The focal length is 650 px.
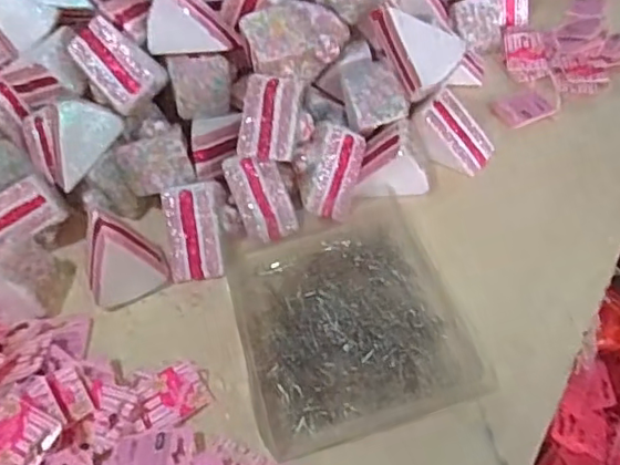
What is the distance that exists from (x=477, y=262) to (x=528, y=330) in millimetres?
85

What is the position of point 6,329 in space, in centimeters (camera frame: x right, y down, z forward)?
(-27.0, 8.5, 61.1)

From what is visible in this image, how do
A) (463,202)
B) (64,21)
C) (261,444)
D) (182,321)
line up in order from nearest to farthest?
(261,444) < (182,321) < (463,202) < (64,21)

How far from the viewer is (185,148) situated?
660mm

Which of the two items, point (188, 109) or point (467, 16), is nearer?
point (188, 109)

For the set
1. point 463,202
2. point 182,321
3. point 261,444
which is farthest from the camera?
point 463,202

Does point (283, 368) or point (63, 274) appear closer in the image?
point (283, 368)

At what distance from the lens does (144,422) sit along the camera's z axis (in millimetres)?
548

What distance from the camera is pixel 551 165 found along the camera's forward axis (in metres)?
0.703

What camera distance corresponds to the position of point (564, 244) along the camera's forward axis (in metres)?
0.627

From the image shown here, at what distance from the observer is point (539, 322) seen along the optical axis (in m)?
0.562

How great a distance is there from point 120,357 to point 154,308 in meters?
0.054

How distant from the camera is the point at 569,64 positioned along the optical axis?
0.788 metres

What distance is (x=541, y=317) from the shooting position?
0.565 m

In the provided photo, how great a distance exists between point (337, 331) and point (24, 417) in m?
0.250

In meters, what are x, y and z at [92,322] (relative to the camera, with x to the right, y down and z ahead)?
(-0.199, 0.082, 0.626)

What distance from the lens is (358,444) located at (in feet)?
1.714

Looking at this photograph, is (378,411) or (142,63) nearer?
(378,411)

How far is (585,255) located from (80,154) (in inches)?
19.84

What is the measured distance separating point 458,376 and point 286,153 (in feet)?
0.828

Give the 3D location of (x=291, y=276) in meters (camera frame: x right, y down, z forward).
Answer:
(-0.017, 0.041, 0.625)

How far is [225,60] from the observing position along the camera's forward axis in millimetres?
672

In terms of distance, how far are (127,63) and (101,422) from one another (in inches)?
13.51
